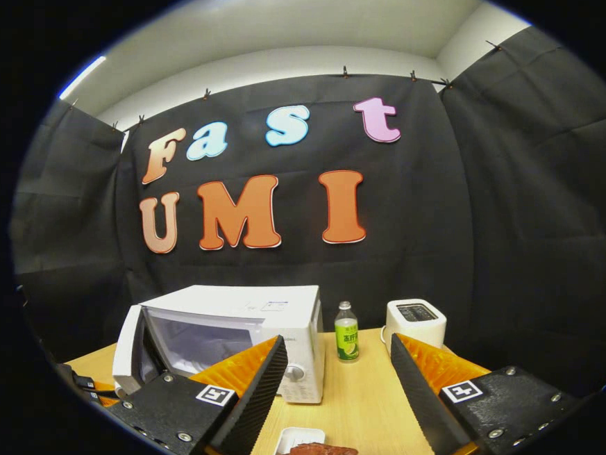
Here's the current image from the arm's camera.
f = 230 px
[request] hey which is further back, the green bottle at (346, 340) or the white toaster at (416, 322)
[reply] That's the green bottle.
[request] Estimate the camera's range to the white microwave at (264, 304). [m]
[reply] I'd estimate 0.439 m.
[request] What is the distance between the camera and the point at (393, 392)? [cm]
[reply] About 32.7 cm.
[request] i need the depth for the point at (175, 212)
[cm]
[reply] I'd estimate 91.6 cm.
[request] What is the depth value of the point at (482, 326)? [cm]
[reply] I'd say 60.3 cm.
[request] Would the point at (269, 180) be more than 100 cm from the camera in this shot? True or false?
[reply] false
